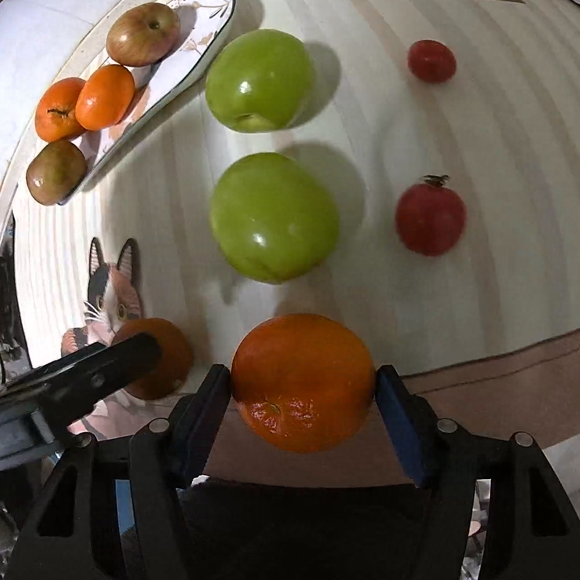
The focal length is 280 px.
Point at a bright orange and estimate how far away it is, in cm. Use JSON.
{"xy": [302, 370], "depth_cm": 9.2}
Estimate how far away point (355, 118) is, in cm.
12.1
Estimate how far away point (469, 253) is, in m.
0.111
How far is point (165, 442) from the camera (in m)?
0.064
